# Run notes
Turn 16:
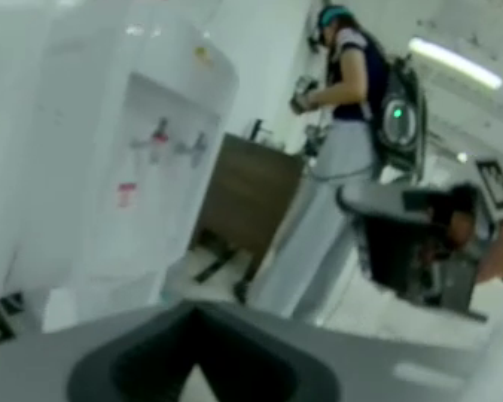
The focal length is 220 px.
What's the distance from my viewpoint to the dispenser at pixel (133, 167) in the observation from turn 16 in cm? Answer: 31 cm.
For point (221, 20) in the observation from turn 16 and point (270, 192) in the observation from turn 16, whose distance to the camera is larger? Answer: Point (270, 192) in the observation from turn 16.
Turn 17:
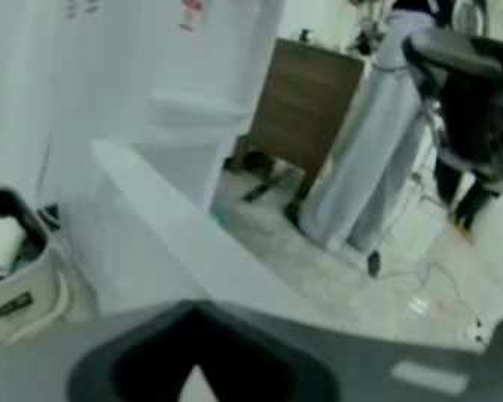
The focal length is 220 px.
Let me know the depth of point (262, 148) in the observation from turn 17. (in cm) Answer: 115 cm.
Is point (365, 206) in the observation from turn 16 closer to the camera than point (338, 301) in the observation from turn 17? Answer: Yes.
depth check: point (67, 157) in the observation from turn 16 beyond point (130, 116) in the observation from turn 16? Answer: No.
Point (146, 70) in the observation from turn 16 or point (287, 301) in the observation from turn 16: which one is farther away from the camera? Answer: Point (287, 301) in the observation from turn 16.
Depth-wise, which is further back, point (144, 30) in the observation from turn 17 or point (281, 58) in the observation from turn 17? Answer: Point (281, 58) in the observation from turn 17.
